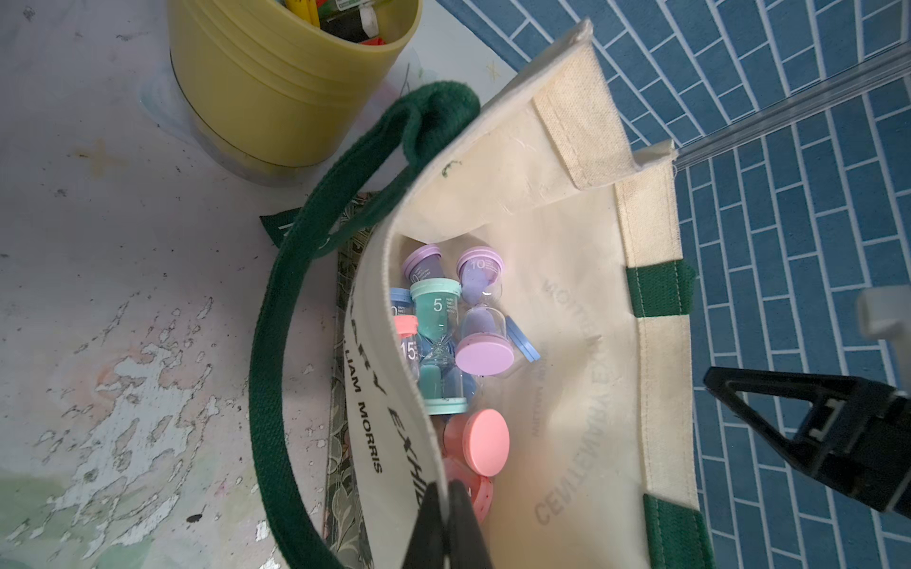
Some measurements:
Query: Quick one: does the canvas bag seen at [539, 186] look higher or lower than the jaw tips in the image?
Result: higher
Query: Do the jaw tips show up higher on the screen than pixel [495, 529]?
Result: yes
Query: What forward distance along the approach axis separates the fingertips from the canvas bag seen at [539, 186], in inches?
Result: 5.2 in
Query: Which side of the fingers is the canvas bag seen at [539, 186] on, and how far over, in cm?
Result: right: 5.3 cm
